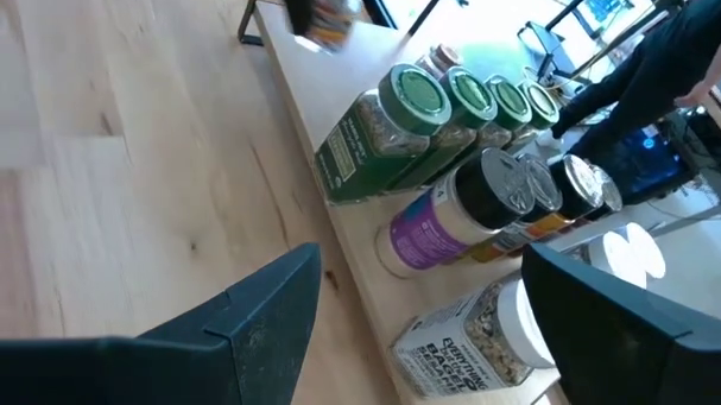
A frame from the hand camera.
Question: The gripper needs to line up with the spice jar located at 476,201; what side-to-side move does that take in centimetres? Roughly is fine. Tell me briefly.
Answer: 4 cm to the right, more or less.

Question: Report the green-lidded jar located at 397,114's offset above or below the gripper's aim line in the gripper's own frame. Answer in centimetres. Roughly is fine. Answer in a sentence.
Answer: Shift 2 cm up.

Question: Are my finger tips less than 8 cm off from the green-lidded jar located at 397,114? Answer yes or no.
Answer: No

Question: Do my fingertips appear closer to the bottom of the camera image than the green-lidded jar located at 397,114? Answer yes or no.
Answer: Yes.

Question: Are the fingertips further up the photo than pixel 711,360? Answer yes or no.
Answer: Yes.

